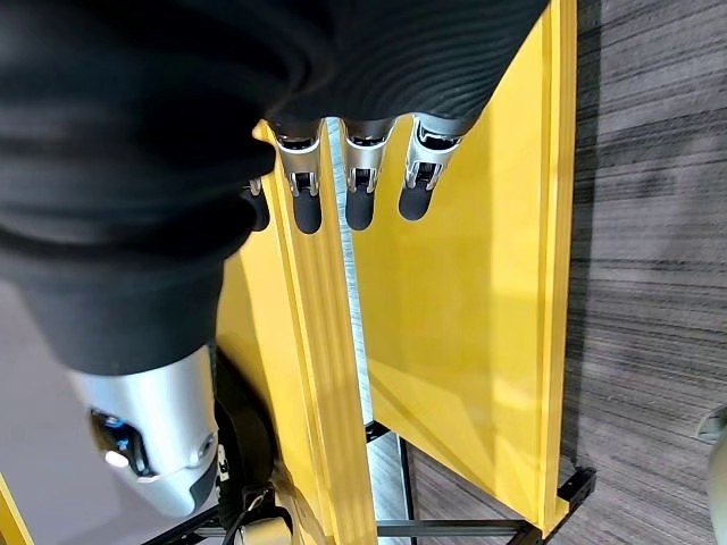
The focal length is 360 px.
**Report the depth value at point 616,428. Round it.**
22 in

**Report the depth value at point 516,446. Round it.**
21 in

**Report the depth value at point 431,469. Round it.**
37 in

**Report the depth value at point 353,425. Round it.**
11 in

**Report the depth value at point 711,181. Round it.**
16 in

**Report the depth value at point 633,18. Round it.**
16 in

